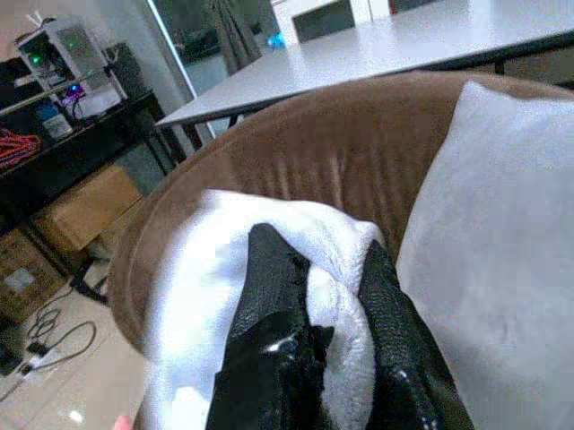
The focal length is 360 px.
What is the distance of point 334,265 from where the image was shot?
0.234 ft

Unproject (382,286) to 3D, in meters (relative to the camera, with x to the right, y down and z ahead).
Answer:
(0.017, 0.013, 0.067)

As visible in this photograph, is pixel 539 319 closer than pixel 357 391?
No

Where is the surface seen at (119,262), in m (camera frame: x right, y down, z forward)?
(-0.311, 0.093, 0.668)

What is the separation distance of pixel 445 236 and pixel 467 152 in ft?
0.27

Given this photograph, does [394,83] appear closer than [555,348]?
No

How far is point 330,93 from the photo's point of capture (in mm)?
670

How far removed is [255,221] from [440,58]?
25.94 inches

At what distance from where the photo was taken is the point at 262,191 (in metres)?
0.69

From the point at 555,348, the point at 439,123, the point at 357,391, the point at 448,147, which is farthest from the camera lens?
the point at 439,123

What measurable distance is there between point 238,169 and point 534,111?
0.50 metres

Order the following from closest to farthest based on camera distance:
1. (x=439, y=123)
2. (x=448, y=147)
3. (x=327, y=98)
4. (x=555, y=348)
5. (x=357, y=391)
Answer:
1. (x=357, y=391)
2. (x=555, y=348)
3. (x=448, y=147)
4. (x=439, y=123)
5. (x=327, y=98)

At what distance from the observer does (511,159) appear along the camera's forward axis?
0.960ft

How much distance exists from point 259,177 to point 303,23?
91.0cm

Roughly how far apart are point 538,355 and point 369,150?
1.296 feet

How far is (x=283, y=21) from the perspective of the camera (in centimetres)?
136.3

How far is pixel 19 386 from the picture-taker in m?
1.41

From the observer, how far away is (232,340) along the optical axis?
0.201 feet

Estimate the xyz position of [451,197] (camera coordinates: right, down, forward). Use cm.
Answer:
(15.0, -1.4, 33.7)

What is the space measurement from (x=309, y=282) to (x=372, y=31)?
1.16 metres

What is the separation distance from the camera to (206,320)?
0.10 metres

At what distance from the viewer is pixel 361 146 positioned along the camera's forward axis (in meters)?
0.61
